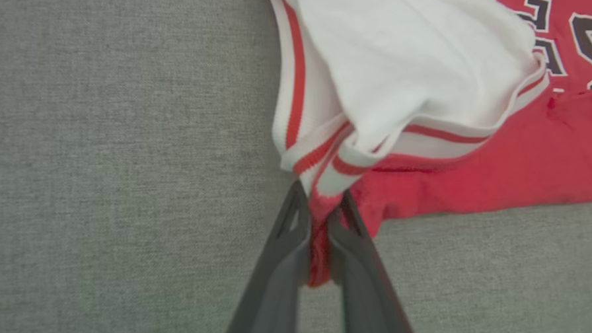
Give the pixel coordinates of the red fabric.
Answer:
(318, 252)

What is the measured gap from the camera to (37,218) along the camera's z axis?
131 millimetres

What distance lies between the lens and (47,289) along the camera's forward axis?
0.127 m

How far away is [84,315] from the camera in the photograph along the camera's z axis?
12.8 cm

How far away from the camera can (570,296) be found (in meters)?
0.166

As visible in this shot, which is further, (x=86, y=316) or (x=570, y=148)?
(x=570, y=148)

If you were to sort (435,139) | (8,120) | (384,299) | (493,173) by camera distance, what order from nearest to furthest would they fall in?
(384,299), (435,139), (8,120), (493,173)

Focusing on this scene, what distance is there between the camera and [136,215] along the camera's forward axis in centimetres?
13.7

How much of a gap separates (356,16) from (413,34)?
0.023 m

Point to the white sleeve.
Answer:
(406, 46)

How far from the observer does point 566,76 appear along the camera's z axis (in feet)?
0.605

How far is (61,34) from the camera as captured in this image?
14.8 centimetres

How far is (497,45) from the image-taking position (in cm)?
15.0

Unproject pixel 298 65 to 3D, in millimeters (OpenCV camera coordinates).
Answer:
(1, -36, 114)

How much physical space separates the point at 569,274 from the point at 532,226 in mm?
36

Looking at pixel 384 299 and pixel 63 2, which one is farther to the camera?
pixel 63 2

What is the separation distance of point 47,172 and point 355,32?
0.136 metres

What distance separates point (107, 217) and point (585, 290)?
0.248m

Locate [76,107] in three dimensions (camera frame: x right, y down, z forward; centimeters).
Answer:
(-9.6, -2.6, 14.2)
